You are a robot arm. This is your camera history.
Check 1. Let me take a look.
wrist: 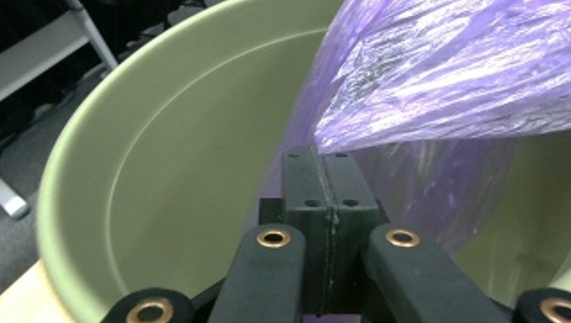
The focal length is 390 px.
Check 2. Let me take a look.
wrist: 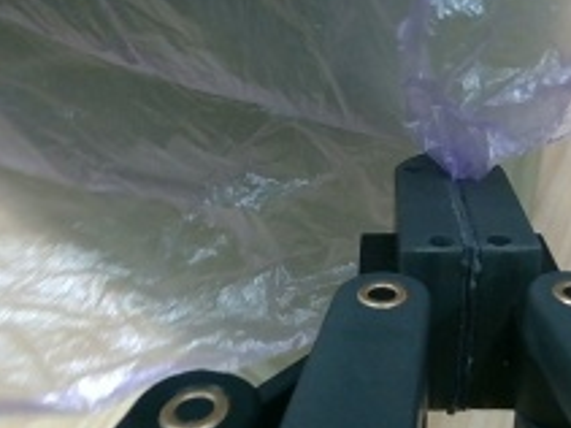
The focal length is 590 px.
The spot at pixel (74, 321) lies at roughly 22.7cm from the camera.
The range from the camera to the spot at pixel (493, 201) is 9.2cm.
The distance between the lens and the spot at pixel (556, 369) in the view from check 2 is 6.4cm.
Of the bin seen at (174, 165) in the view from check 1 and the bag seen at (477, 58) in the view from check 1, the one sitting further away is the bin.
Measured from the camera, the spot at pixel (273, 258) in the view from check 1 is 6.8cm away.
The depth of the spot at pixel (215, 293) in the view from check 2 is 21.8cm.
